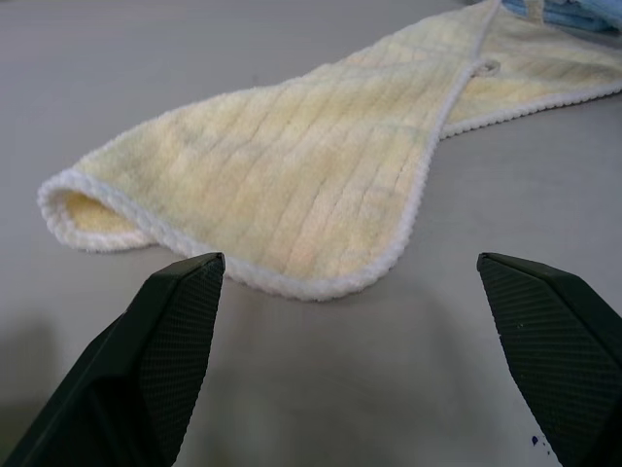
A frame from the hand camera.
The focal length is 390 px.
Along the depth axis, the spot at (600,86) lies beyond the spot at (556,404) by 20.2 centimetres.
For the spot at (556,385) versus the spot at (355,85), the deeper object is the spot at (355,85).
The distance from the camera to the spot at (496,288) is 9.6 centimetres.
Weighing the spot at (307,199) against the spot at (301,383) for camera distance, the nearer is the spot at (301,383).
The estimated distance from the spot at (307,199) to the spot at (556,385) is 14.0 centimetres.
